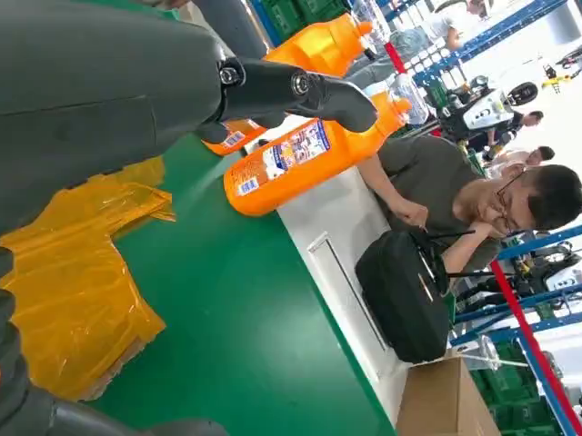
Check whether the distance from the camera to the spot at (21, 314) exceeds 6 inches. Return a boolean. True
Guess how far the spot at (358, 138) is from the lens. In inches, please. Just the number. 19.1
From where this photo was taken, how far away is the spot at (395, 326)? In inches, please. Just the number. 32.4
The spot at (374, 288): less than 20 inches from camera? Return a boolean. False
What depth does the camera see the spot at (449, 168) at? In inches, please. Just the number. 48.3
